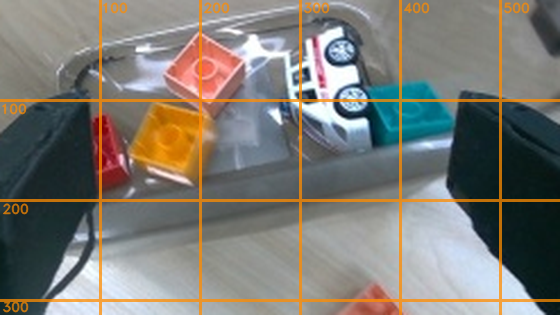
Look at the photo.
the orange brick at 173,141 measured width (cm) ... 3.9
